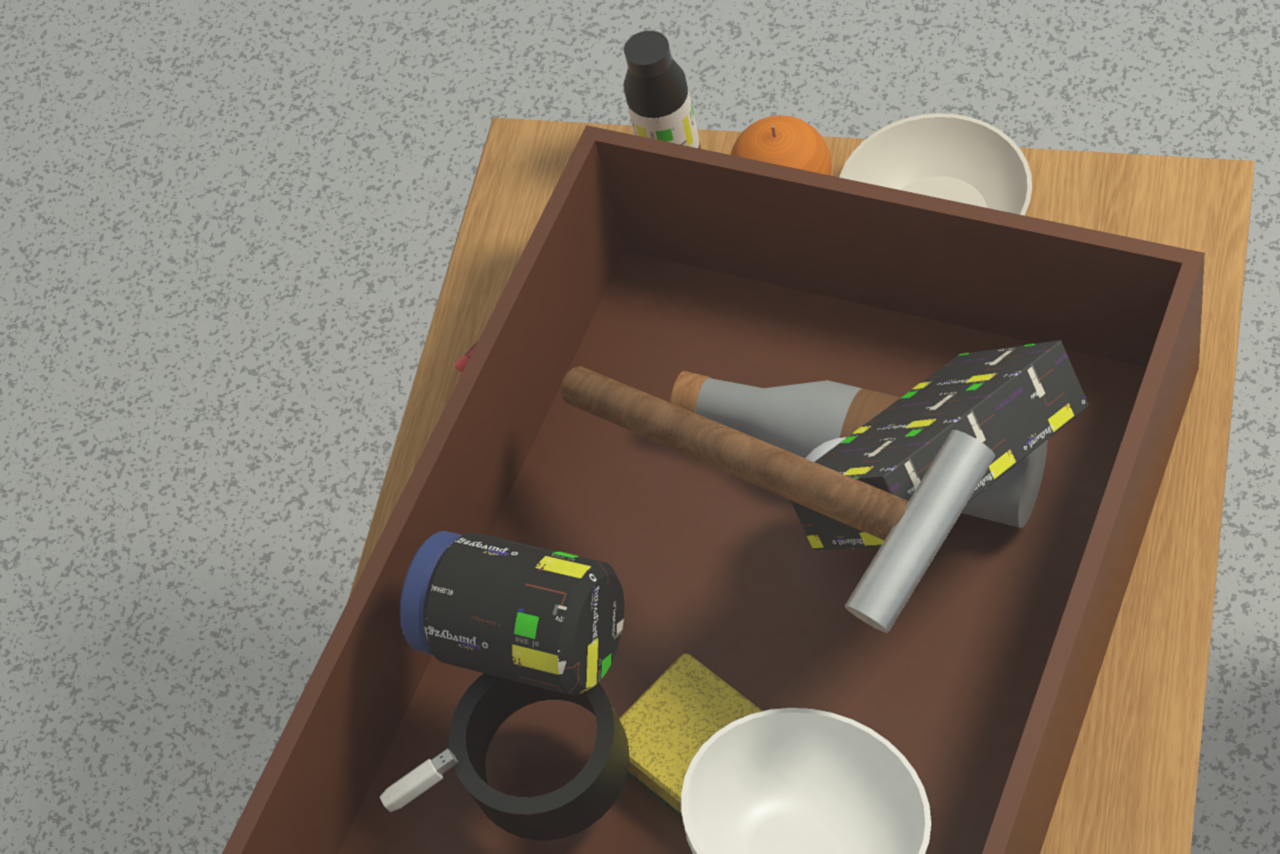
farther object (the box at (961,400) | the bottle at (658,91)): the bottle
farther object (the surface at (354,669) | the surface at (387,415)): the surface at (387,415)
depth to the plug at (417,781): 1.4 m
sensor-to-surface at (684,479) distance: 1.6 m
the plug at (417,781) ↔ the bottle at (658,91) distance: 0.5 m
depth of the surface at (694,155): 1.6 m
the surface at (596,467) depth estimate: 1.6 m
